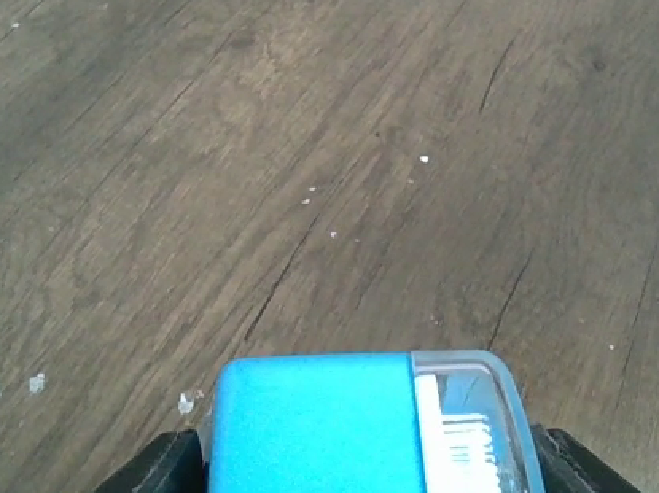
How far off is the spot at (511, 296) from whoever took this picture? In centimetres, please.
About 30.1 centimeters.

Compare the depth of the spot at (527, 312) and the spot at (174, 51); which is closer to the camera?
The spot at (527, 312).

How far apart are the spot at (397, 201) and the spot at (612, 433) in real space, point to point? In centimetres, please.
About 15.2 centimeters.

